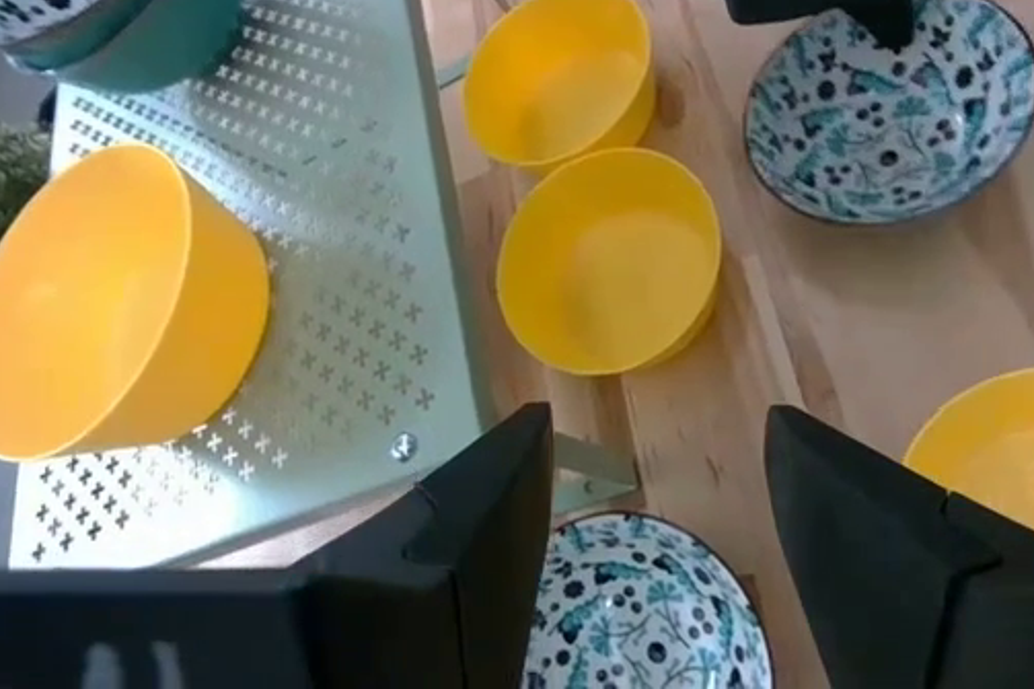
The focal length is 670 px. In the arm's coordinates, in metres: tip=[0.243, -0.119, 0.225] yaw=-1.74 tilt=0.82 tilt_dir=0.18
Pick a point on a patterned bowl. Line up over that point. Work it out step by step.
Patterned bowl: at (625, 611)
Where the gripper would land: (803, 549)
Gap right in the image ≈ -0.083 m
Gap up in the image ≈ -0.027 m
Image right, in the arm's axes = (cos(yaw), sin(yaw)) = (cos(-1.74), sin(-1.74)) = (-0.168, -0.986)
Image up, in the arm's axes = (-sin(yaw), cos(yaw)) = (0.986, -0.168)
Move = gap right * image right + gap up * image up = -0.083 * (-0.168, -0.986) + (-0.027) * (0.986, -0.168) = (-0.013, 0.086) m
Target = tip + move = (0.243, -0.119) + (-0.013, 0.086) = (0.230, -0.033) m
Distance to move = sqrt((-0.013)^2 + 0.086^2) = 0.087 m
Lined up before the move (within 0.02 m)? 0.087 >= 0.02, so no
